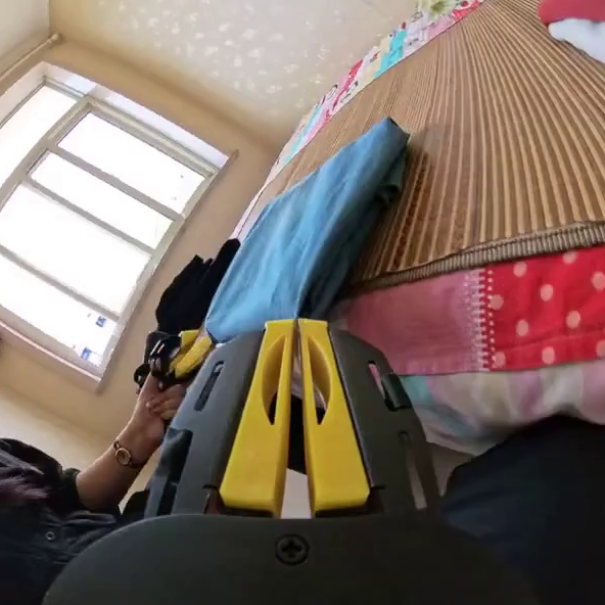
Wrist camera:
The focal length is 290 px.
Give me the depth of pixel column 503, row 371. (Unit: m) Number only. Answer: 0.125
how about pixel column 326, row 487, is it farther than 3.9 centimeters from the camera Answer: Yes
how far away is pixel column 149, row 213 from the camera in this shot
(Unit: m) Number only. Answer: 1.672
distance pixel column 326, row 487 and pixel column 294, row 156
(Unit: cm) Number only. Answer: 117.0
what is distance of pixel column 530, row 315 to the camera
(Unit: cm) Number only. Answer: 11.3
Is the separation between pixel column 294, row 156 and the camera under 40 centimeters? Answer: No
